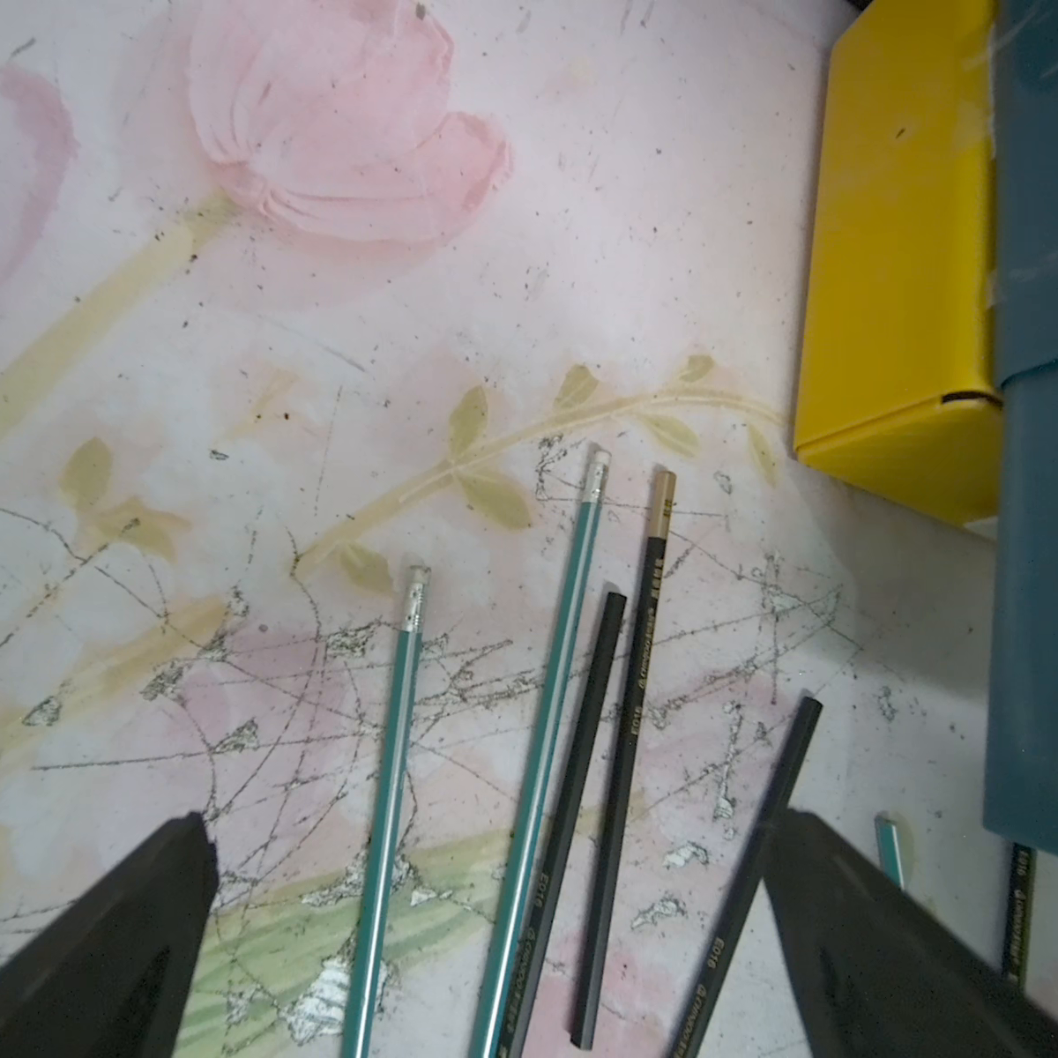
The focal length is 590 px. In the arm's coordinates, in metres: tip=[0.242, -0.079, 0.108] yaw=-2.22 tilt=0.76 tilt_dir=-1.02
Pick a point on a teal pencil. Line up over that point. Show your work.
Teal pencil: at (511, 909)
Where the gripper would land: (393, 764)
Gap right in the picture ≈ 0.039 m
Gap up in the picture ≈ -0.042 m
Picture right, in the arm's axes = (cos(yaw), sin(yaw)) = (cos(-2.22), sin(-2.22)) = (-0.605, -0.797)
Picture up, in the arm's axes = (-sin(yaw), cos(yaw)) = (0.797, -0.605)
Move = gap right * picture right + gap up * picture up = 0.039 * (-0.605, -0.797) + (-0.042) * (0.797, -0.605) = (-0.057, -0.006) m
New position = tip + move = (0.242, -0.079) + (-0.057, -0.006) = (0.185, -0.085) m
Length of the move = sqrt((-0.057)^2 + (-0.006)^2) = 0.057 m
Lined up to begin with (within 0.02 m)? 0.057 >= 0.02, so no
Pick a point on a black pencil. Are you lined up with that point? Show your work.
Black pencil: at (605, 879)
Where the gripper would land: (393, 764)
Gap right in the picture ≈ 0.071 m
Gap up in the picture ≈ -0.037 m
Picture right, in the arm's axes = (cos(yaw), sin(yaw)) = (cos(-2.22), sin(-2.22)) = (-0.605, -0.797)
Picture up, in the arm's axes = (-sin(yaw), cos(yaw)) = (0.797, -0.605)
Move = gap right * picture right + gap up * picture up = 0.071 * (-0.605, -0.797) + (-0.037) * (0.797, -0.605) = (-0.072, -0.034) m
New position = tip + move = (0.242, -0.079) + (-0.072, -0.034) = (0.170, -0.113) m
Length of the move = sqrt((-0.072)^2 + (-0.034)^2) = 0.080 m
Lined up (within 0.02 m)? 0.080 >= 0.02, so no
